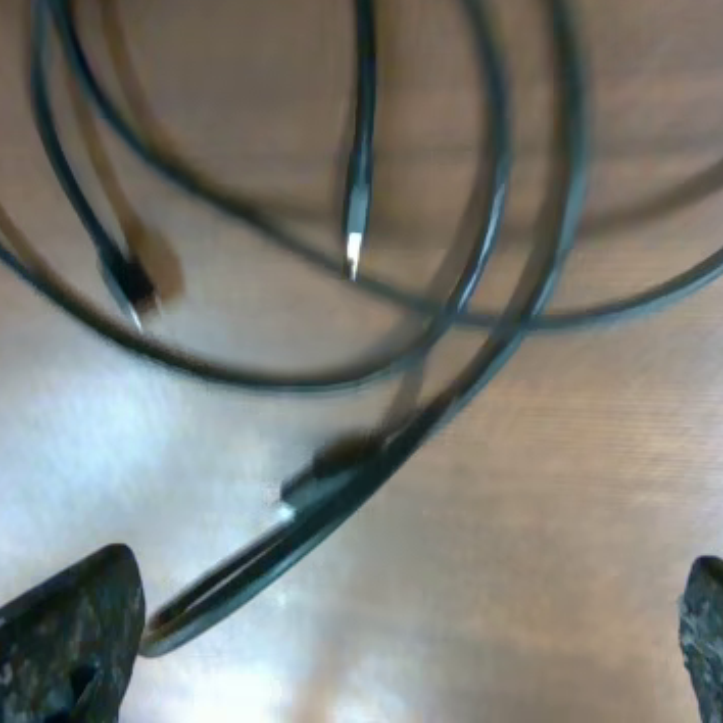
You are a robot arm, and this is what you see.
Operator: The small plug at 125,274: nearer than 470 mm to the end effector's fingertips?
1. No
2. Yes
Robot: 2. Yes
